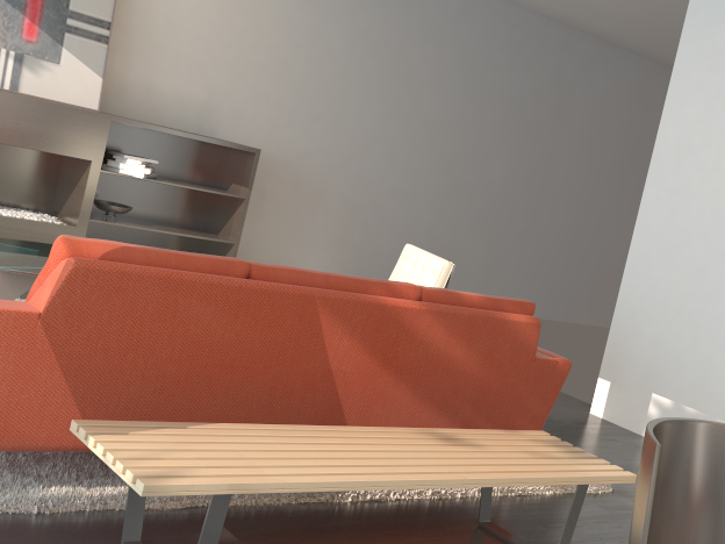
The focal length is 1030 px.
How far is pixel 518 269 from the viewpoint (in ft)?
36.3

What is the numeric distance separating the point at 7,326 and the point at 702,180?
14.9 feet

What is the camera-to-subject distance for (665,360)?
6.32 m

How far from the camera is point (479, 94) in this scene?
1019 centimetres

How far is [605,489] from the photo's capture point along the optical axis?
16.2 feet

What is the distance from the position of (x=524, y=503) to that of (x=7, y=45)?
4.88 m

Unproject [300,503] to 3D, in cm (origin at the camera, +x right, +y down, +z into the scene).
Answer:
(-22, 84, 383)

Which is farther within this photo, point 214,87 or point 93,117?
point 214,87

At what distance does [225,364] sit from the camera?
3.45 metres

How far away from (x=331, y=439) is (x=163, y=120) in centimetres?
540

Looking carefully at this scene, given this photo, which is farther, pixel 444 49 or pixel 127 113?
pixel 444 49

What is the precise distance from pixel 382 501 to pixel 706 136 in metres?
3.45

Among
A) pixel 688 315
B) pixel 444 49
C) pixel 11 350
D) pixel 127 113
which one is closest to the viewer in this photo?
pixel 11 350

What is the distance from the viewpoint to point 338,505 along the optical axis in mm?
3909

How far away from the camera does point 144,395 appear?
10.9 ft

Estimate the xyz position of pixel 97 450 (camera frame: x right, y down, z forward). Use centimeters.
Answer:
(-72, 48, 287)

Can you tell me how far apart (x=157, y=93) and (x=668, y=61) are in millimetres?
6026

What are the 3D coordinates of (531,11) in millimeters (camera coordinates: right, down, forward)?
(1727, -2666, 10311)

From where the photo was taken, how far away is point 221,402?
3.51 meters

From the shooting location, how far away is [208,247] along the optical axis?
334 inches

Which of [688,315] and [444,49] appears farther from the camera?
[444,49]

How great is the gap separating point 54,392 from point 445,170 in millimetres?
7332

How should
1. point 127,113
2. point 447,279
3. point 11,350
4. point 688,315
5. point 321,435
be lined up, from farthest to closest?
point 127,113 > point 688,315 > point 447,279 > point 321,435 > point 11,350
